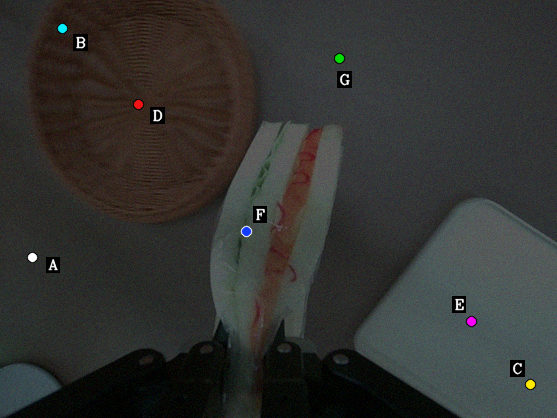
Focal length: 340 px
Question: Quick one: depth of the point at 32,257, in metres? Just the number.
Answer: 0.527

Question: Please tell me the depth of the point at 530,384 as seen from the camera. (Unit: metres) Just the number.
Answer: 0.444

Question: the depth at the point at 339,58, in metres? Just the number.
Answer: 0.402

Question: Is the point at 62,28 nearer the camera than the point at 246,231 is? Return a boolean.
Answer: false

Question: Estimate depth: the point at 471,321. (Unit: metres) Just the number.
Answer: 0.438

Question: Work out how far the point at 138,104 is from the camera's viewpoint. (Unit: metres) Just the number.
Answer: 0.439

